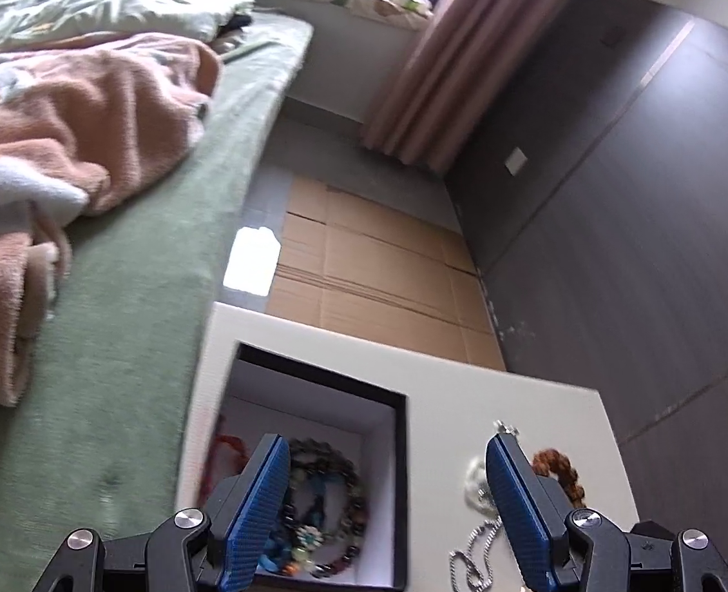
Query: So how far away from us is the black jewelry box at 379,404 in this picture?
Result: 0.227 meters.
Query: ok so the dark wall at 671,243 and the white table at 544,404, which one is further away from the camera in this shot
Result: The dark wall.
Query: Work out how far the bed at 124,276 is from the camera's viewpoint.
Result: 0.261 meters.
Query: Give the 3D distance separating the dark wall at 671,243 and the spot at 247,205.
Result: 1.098 meters.
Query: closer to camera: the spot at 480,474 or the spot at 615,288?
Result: The spot at 480,474.
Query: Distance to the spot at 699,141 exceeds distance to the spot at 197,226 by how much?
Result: 0.285 meters.
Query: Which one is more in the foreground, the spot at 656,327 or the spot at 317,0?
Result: The spot at 656,327.
